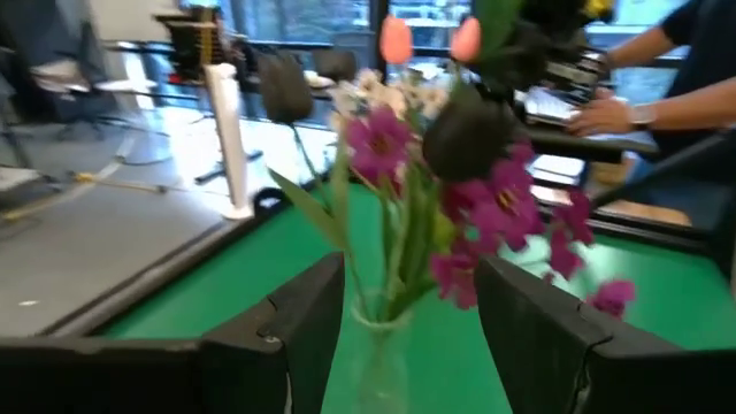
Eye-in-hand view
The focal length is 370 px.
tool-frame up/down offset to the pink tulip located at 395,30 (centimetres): 10.2 up
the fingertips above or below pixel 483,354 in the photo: above
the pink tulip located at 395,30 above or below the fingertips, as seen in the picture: above
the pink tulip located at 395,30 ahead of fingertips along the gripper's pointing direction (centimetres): 35.2
